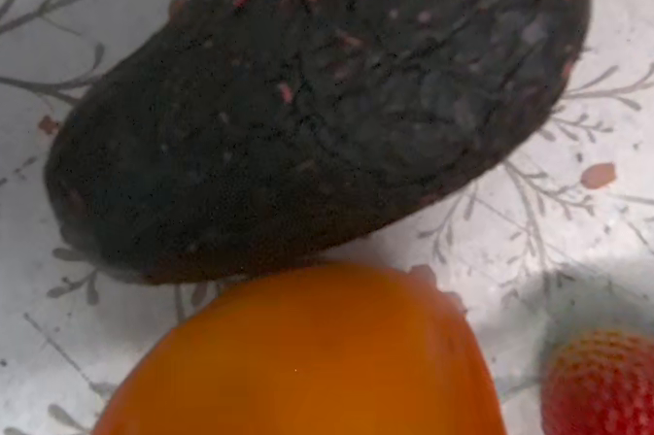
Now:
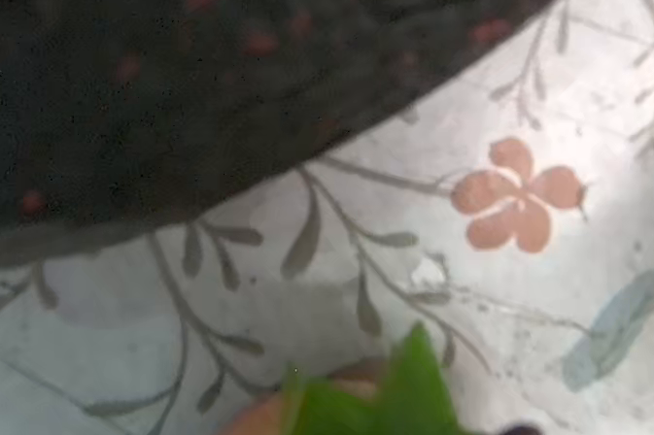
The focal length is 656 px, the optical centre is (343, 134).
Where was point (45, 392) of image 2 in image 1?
[66, 366]
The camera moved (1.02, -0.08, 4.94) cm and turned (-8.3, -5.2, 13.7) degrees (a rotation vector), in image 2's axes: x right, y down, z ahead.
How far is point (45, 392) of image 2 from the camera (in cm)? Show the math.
Match in image 1: (66, 366)
Lens distortion: small, but non-square pixels can throw off triangulation
Estimated depth: about 10.2 cm
